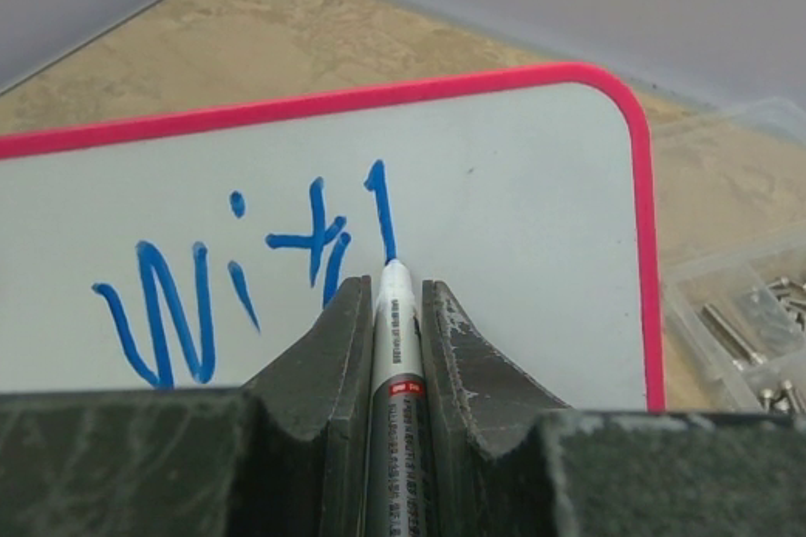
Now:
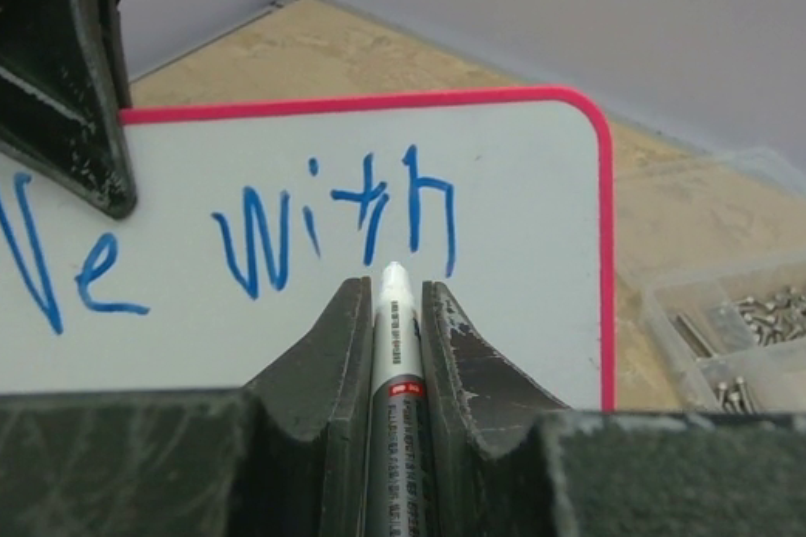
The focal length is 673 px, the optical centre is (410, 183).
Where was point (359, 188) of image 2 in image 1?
[307, 228]
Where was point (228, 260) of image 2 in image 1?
[125, 350]
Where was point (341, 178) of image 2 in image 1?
[279, 217]
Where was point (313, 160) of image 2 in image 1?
[236, 195]
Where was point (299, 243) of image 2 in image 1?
[227, 315]
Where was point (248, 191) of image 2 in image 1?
[144, 248]
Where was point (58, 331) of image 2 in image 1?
out of view
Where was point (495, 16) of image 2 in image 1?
out of view
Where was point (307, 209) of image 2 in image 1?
[234, 266]
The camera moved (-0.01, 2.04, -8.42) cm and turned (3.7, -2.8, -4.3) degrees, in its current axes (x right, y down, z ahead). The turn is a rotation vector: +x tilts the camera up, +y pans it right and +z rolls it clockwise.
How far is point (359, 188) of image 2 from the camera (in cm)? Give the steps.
Same point in image 1: (307, 228)
Lens distortion: small
With the camera's turn undone = (307, 228) rotated by (-3.7, 2.8, 4.3) degrees = (335, 265)
Parallax in y = 265 − 188 = 77 px
Pixels from centre = 265 − 183 = 82 px
Depth = (focal length × move down − pixels from centre × move ahead) ÷ parallax = (673 × 2.04 − 82 × (-8.42)) ÷ 77 = (1372.92 − (-690.44)) ÷ 77 = 2063.36 ÷ 77 = 26.8 cm
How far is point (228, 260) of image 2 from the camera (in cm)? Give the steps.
Same point in image 1: (125, 350)
Lens distortion: small
With the camera's turn undone = (125, 350) rotated by (-3.7, 2.8, 4.3) degrees = (145, 372)
Parallax in y = 372 − 260 = 112 px
Pixels from centre = 372 − 183 = 189 px
Depth = (focal length × move down − pixels from centre × move ahead) ÷ parallax = (673 × 2.04 − 189 × (-8.42)) ÷ 112 = (1372.92 − (-1591.38)) ÷ 112 = 2964.3 ÷ 112 = 26.5 cm
